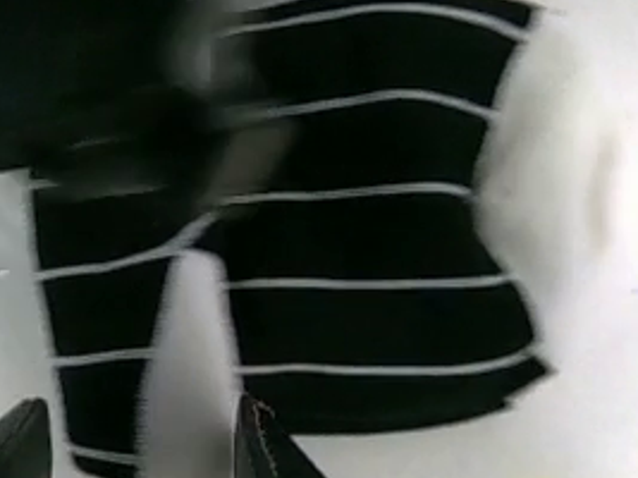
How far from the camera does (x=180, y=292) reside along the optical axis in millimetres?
171

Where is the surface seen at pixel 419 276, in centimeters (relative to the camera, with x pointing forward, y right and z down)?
(19.1, 1.9, 0.8)

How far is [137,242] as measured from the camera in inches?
6.58

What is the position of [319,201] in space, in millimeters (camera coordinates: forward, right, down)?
(190, 0, -7)

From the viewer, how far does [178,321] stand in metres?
0.17

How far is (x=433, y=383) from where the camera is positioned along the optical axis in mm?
192

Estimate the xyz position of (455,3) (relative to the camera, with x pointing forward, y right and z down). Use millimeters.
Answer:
(197, 26, -46)

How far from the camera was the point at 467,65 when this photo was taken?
196 mm

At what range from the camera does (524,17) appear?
0.20m

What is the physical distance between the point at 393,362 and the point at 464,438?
0.079 ft

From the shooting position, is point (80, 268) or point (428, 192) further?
point (428, 192)

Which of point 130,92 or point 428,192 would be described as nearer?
point 130,92

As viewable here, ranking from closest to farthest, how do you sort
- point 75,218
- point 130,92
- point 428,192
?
point 130,92
point 75,218
point 428,192

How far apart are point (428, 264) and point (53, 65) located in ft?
0.42

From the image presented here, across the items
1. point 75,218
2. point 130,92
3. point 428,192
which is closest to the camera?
point 130,92

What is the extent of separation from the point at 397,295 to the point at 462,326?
1.5 centimetres

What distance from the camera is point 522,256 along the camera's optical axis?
0.20 metres

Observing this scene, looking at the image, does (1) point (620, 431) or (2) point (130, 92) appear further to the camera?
(1) point (620, 431)

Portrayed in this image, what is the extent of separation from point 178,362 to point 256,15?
0.07 m

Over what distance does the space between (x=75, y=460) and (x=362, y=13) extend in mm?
104

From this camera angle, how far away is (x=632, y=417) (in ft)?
0.68

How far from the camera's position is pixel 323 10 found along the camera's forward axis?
0.627 ft

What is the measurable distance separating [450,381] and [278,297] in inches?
1.52
